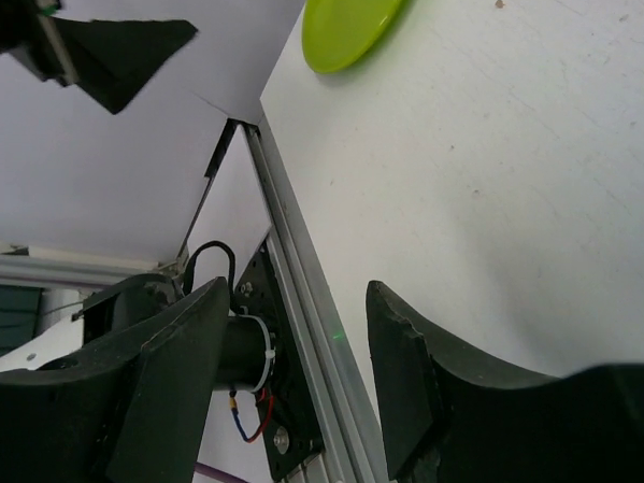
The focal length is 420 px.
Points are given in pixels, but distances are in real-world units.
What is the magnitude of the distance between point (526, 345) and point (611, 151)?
0.088m

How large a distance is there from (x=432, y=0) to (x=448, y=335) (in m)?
0.255

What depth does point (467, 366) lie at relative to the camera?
0.251 feet

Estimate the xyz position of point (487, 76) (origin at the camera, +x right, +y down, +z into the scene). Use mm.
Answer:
(89, -89, 228)

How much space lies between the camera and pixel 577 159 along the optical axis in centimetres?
18.1

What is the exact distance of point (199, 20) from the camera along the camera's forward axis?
1.497 feet

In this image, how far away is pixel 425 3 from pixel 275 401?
0.320m

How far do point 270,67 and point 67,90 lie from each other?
23.3 cm

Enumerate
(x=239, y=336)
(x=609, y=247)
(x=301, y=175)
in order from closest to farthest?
(x=609, y=247) < (x=239, y=336) < (x=301, y=175)

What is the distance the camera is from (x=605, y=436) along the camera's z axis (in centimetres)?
3.4

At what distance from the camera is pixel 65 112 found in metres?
0.479

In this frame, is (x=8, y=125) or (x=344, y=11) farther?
(x=8, y=125)

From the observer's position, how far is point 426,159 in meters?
0.257

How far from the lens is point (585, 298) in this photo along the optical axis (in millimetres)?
170

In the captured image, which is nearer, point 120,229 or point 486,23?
point 486,23

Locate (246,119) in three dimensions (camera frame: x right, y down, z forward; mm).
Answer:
(-100, -162, 560)

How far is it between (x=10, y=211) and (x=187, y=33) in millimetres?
426

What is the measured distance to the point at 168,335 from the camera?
0.093 m

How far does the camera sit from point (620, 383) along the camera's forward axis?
3.3 centimetres

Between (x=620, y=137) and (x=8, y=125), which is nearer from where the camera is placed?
(x=620, y=137)

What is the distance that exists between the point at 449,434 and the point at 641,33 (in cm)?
18.8

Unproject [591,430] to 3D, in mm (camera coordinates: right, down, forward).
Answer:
(23, 16, 36)

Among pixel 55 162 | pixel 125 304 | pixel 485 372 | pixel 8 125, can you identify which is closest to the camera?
pixel 485 372
